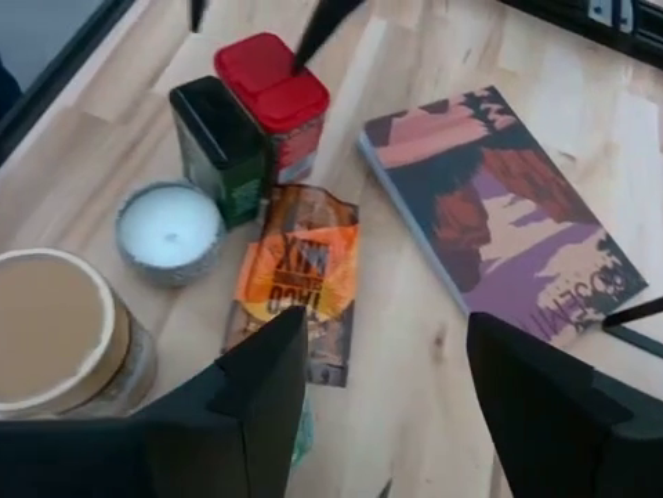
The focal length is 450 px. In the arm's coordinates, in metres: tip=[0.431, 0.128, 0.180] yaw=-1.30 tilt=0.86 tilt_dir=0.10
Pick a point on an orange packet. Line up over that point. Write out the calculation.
Orange packet: pixel (301, 257)
Spot straight below the gripper: (309, 420)
Error right in the image ≈ -0.011 m
Error up in the image ≈ 0.098 m
Image right, in the arm's axes = (cos(yaw), sin(yaw)) = (cos(-1.30), sin(-1.30)) = (0.267, -0.964)
Image up, in the arm's axes = (-sin(yaw), cos(yaw)) = (0.964, 0.267)
Move = error right · image right + error up · image up = -0.011 · (0.267, -0.964) + 0.098 · (0.964, 0.267) = (0.092, 0.037) m
Target = tip + move = (0.431, 0.128) + (0.092, 0.037) = (0.523, 0.165) m
Distance to move = √(0.092² + 0.037²) = 0.099 m
Lined up already (within 0.02 m)? 0.099 ≥ 0.02, so no
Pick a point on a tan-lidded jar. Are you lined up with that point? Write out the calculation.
Tan-lidded jar: pixel (37, 345)
Spot straight below the gripper: (309, 420)
Error right in the image ≈ -0.109 m
Error up in the image ≈ 0.010 m
Image right, in the arm's axes = (cos(yaw), sin(yaw)) = (cos(-1.30), sin(-1.30)) = (0.267, -0.964)
Image up, in the arm's axes = (-sin(yaw), cos(yaw)) = (0.964, 0.267)
Move = error right · image right + error up · image up = -0.109 · (0.267, -0.964) + 0.010 · (0.964, 0.267) = (-0.019, 0.108) m
Target = tip + move = (0.431, 0.128) + (-0.019, 0.108) = (0.412, 0.236) m
Distance to move = √((-0.019)² + 0.108²) = 0.110 m
Lined up (within 0.02 m)? 0.110 ≥ 0.02, so no
